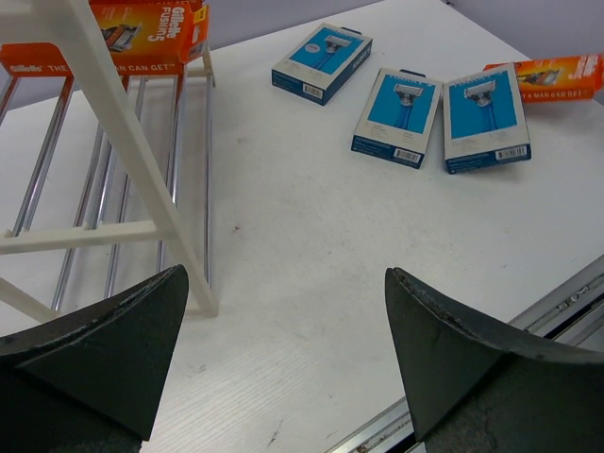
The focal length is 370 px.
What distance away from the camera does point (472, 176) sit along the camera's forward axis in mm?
572

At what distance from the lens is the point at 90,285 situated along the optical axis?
1.511 feet

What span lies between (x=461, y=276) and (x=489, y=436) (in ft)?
1.458

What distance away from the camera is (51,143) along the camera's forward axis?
339 millimetres

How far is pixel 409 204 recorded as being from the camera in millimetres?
541

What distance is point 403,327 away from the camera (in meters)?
0.124

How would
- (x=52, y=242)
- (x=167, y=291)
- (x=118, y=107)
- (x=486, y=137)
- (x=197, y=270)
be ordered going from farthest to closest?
(x=486, y=137) > (x=197, y=270) > (x=52, y=242) > (x=118, y=107) > (x=167, y=291)

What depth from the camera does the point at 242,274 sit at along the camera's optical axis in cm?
47.5

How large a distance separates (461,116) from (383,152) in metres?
0.144

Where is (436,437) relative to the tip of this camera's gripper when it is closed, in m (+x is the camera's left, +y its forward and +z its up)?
(-0.040, -0.055, -0.036)

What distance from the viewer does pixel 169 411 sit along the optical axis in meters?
0.387

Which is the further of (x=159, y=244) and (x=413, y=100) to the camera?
(x=413, y=100)

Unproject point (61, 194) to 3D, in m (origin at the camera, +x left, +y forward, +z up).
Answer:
(0.347, 0.536, 0.052)

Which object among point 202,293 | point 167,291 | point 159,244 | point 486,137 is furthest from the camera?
point 486,137

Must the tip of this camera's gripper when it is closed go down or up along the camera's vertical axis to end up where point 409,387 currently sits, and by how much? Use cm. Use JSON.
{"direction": "down", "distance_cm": 3.3}

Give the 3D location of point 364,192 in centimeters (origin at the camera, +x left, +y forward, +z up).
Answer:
(-9.6, 55.1, 5.6)

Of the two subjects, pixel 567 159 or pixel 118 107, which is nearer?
pixel 118 107

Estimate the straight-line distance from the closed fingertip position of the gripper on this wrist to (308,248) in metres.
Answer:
0.348

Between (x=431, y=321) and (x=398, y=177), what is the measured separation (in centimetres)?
49.6

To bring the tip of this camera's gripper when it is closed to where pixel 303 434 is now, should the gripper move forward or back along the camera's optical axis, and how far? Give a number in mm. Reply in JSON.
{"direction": "forward", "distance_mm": 229}

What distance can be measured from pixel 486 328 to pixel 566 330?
0.467 meters

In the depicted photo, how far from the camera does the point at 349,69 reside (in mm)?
682

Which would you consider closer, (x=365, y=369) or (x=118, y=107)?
(x=118, y=107)

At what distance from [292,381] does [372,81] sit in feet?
1.805

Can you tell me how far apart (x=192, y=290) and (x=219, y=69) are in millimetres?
492

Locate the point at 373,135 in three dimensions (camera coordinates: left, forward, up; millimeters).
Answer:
(-112, 569, 146)

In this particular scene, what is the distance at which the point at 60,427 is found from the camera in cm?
7.1
